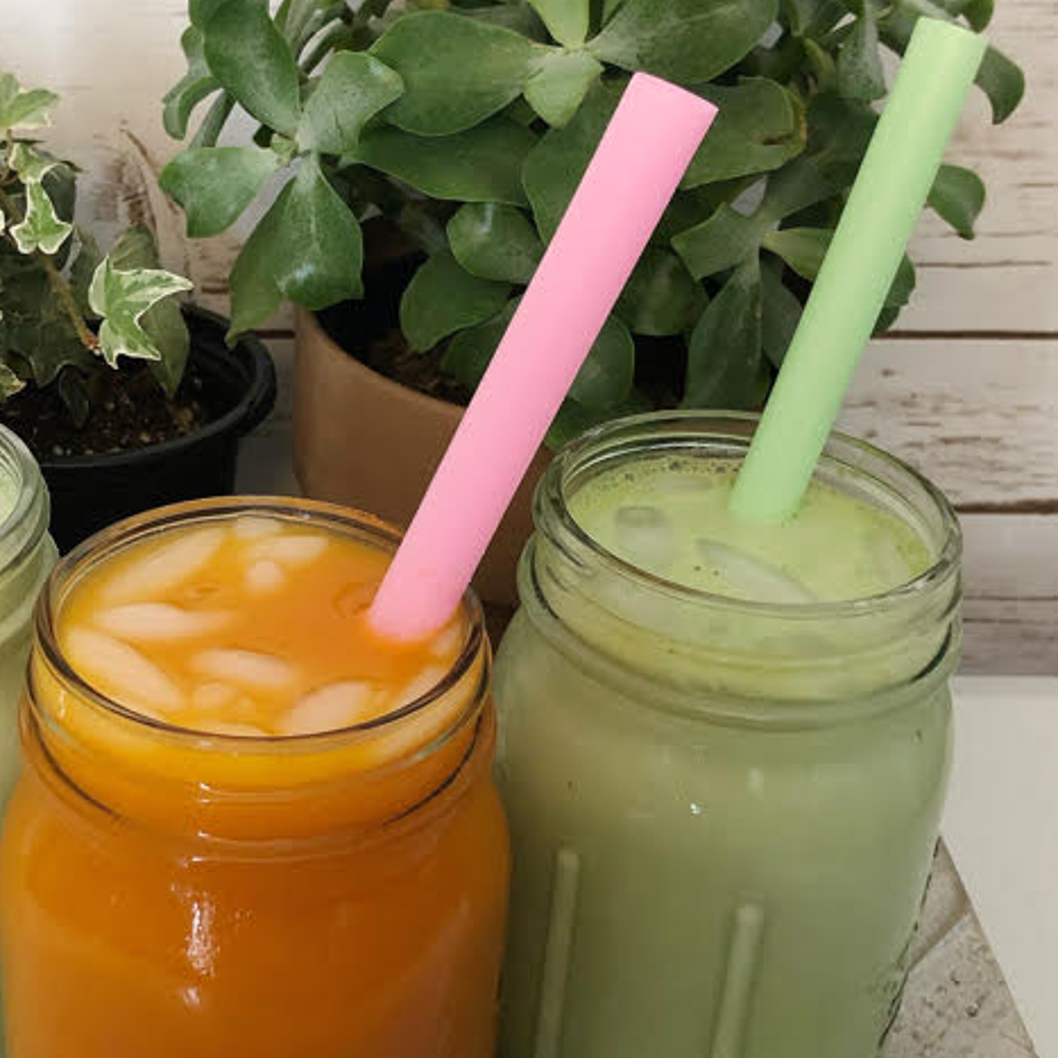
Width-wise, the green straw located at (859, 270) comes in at 0.011 meters.
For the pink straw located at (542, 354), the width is 0.012 meters.
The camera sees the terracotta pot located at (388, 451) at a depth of 0.517 meters.
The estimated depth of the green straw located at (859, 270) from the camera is 0.414 meters.
